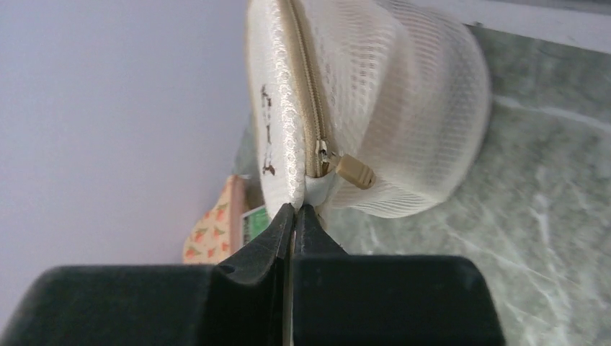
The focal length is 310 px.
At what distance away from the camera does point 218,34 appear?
1.603 ft

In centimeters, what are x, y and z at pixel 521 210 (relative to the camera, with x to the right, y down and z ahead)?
(12.1, 2.2, 17.9)

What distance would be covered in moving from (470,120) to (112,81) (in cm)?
49.2

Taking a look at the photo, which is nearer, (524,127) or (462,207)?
(524,127)

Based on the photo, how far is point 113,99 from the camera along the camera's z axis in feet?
1.57

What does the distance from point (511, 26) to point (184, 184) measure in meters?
0.56

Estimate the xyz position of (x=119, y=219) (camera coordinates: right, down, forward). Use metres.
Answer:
(-0.363, 0.091, 0.588)

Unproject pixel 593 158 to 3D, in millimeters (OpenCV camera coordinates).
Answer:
(141, -6, 155)

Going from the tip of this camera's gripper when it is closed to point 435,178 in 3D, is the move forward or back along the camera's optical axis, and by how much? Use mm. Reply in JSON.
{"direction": "forward", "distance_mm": 50}

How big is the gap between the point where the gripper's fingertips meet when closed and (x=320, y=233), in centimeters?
4.7

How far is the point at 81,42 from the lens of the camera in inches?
16.73

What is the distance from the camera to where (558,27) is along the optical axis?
175 millimetres

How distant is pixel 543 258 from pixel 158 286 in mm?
198

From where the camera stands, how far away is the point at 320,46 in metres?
0.15

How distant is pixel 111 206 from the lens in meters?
0.57

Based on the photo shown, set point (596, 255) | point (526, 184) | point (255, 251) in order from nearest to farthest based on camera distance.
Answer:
point (255, 251), point (596, 255), point (526, 184)

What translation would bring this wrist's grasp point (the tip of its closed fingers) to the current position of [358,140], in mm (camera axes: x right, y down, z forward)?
(29, -34, 4)

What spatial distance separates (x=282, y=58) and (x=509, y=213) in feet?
0.52

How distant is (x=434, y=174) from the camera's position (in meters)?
0.20

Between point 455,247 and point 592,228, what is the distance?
75 mm

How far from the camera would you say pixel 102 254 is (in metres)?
0.61

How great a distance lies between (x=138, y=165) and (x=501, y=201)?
55.4 cm

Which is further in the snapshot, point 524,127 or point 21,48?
point 21,48

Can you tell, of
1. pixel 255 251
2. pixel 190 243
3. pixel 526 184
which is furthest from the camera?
pixel 190 243

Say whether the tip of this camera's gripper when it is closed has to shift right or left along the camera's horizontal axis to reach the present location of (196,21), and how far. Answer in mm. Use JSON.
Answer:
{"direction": "left", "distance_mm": 167}

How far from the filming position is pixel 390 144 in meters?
0.17

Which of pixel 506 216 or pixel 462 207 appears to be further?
pixel 462 207
